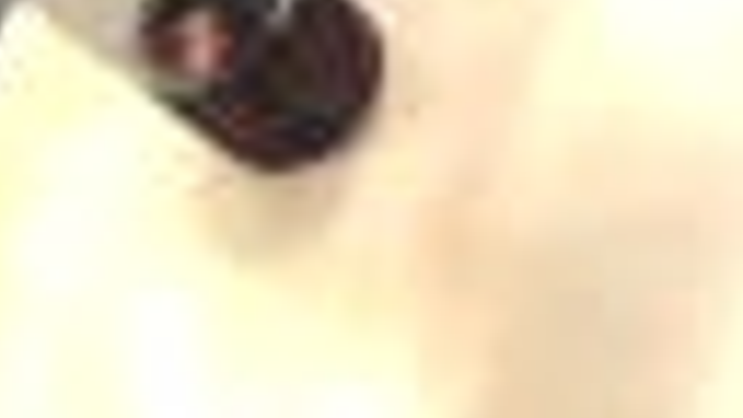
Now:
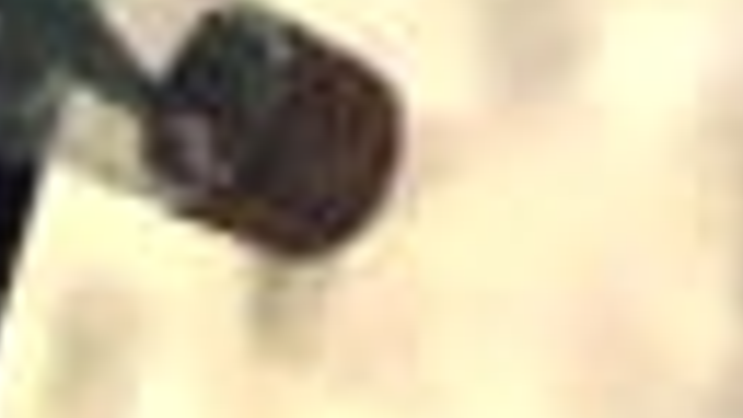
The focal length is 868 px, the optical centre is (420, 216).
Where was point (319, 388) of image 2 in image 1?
[259, 297]
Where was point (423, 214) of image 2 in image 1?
[389, 156]
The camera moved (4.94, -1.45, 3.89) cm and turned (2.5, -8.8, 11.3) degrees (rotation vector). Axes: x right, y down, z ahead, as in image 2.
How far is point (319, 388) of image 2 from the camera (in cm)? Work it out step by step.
In image 1: (259, 297)
Lens distortion: small
Corrected for the turn = (259, 297) rotated by (-2.5, 8.8, -11.3) degrees = (415, 350)
Shift in x = 415 - 319 = 96 px
Pixels from centre = 415 - 420 = -5 px
Depth = (focal length * move right - pixels from centre * move ahead) / shift = (868 * 4.94 - (-5) * 3.89) / 96 = (4287.92 - (-19.45)) / 96 = 4307.37 / 96 = 44.9 cm
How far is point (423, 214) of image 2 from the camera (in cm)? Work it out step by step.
In image 1: (389, 156)
Lens distortion: small
Corrected for the turn = (389, 156) rotated by (-2.5, 8.8, -11.3) degrees = (514, 188)
Shift in x = 514 - 423 = 91 px
Pixels from centre = 514 - 420 = 94 px
Depth = (focal length * move right - pixels from centre * move ahead) / shift = (868 * 4.94 - 94 * 3.89) / 91 = (4287.92 - 365.66) / 91 = 3922.26 / 91 = 43.1 cm
